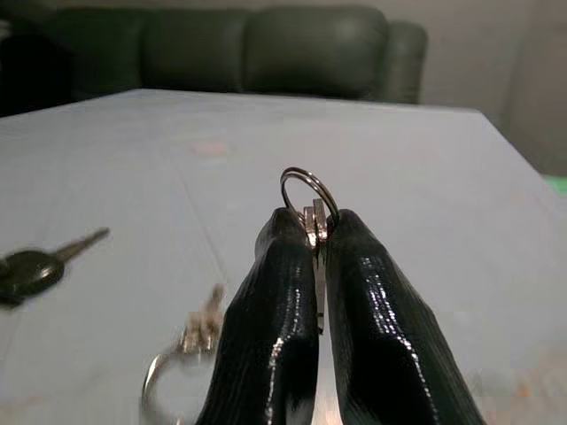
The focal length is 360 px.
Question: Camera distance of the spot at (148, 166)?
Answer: About 36.2 cm from the camera.

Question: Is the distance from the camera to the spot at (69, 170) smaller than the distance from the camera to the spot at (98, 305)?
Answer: No

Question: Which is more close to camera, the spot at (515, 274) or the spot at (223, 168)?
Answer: The spot at (515, 274) is in front.

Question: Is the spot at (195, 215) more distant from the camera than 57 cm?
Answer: No

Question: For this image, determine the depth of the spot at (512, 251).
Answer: Around 23.1 cm.

